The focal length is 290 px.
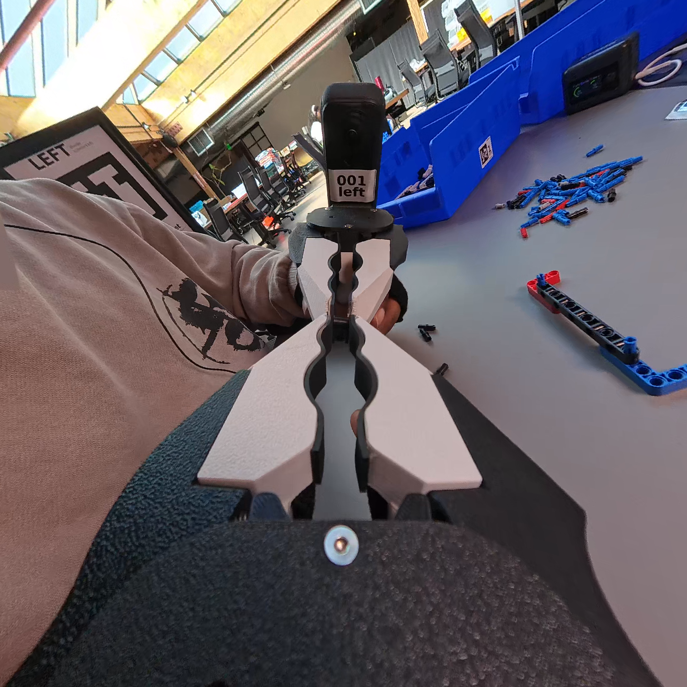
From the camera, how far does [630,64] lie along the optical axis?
1.242ft

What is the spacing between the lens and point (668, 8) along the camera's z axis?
0.41 m

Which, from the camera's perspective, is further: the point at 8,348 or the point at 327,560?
the point at 8,348

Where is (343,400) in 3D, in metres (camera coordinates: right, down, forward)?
(0.000, 0.052, 0.265)

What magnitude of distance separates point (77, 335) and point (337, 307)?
0.662 ft

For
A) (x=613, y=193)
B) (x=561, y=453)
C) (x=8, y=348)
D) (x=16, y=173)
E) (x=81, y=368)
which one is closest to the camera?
(x=561, y=453)

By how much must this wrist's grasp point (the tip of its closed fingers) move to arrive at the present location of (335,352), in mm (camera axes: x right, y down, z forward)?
(-9, 25, 175)

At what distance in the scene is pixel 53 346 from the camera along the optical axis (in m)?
0.20

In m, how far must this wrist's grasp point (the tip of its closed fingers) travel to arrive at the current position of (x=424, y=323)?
0.15

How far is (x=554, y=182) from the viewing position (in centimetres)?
32.7

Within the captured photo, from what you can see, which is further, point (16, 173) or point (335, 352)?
point (16, 173)

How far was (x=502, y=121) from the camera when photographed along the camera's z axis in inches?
17.73

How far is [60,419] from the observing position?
0.606 ft

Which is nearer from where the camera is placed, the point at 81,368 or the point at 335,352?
the point at 81,368

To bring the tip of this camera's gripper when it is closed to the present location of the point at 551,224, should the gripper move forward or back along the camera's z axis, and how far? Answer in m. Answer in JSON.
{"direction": "forward", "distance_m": 0.131}

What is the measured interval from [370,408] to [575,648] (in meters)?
0.05

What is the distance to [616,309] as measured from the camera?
18.8 cm

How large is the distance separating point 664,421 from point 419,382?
0.455 feet

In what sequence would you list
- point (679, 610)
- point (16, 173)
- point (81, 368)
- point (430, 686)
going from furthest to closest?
point (16, 173) → point (81, 368) → point (679, 610) → point (430, 686)

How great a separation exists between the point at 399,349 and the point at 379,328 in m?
0.11

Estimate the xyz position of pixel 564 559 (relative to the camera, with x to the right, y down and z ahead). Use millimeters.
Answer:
(39, 38, 51)

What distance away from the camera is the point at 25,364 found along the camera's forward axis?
0.18 meters

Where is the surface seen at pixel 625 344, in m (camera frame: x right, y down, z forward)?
(0.145, 0.000, 0.148)

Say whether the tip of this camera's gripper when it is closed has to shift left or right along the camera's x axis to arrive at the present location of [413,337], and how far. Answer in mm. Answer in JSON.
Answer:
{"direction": "right", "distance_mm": 67}

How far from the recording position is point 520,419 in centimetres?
17.2

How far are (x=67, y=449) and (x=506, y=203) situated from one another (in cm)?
48.2

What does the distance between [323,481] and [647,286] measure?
25.5 centimetres
